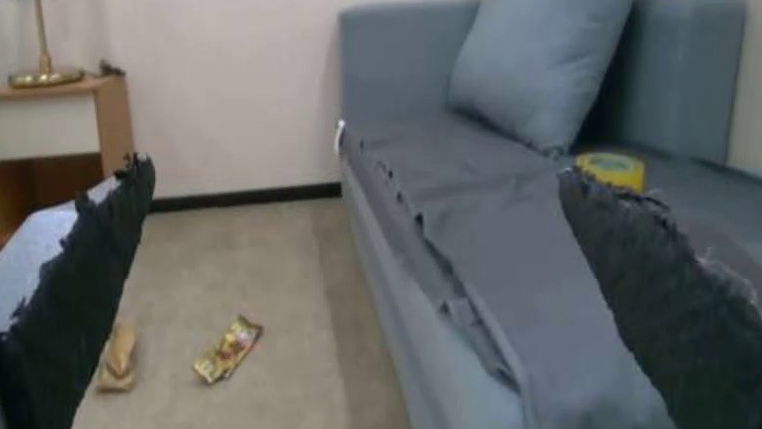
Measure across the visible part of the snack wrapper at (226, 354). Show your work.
Physical span ≈ 18.7 cm
Edges: (203, 379), (256, 323)
Span in pixels = sqrt((256 - 203)^2 + (379 - 323)^2) = 77 px
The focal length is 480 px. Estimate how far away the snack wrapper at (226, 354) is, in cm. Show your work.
Distance from the camera = focal length * physical span / span in pixels = 480 * 18.7 / 77 = 116.6 cm
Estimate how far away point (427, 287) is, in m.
0.701
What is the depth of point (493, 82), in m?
1.375
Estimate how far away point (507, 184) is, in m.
0.997
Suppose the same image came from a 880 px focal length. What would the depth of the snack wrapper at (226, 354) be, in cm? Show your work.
Distance from the camera = focal length * physical span / span in pixels = 880 * 18.7 / 77 = 213.7 cm
